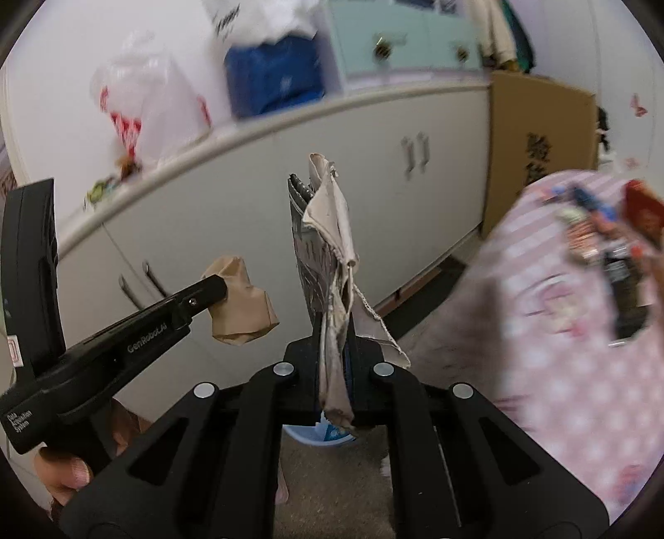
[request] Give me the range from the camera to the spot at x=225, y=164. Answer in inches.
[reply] Somewhere near 16.9 inches.
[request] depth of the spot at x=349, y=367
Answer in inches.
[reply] Its depth is about 3.3 inches.
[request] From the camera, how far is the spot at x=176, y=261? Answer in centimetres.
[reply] Estimated at 45.7 centimetres.
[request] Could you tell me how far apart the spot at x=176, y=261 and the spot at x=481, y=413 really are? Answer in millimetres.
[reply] Somewhere around 544 millimetres.
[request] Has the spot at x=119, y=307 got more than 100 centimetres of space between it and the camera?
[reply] No
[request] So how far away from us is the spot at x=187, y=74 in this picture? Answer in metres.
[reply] It's about 0.599 metres away.
